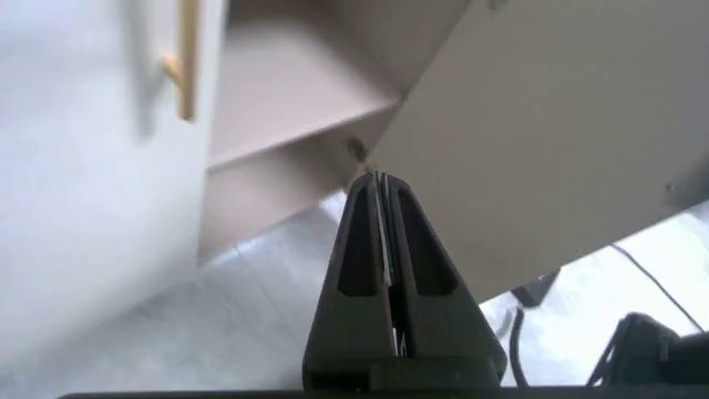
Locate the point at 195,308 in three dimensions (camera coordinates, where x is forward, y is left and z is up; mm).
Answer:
(702, 308, -204)

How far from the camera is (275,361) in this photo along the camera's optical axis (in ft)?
2.433

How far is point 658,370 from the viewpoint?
1.498ft

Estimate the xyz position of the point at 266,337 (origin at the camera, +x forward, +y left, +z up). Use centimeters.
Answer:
(75.0, 18.1, -27.7)

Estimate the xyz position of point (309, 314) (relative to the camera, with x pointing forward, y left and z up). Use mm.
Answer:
(815, 99, -248)

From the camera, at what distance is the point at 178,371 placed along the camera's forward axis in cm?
64.9

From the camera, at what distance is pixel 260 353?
0.733m

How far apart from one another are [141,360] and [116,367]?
0.118ft

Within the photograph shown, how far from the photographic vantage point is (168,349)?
654mm

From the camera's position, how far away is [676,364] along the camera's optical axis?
0.446 m

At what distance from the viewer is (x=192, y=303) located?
0.704m

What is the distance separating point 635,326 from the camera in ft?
1.641

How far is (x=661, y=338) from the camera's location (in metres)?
0.478
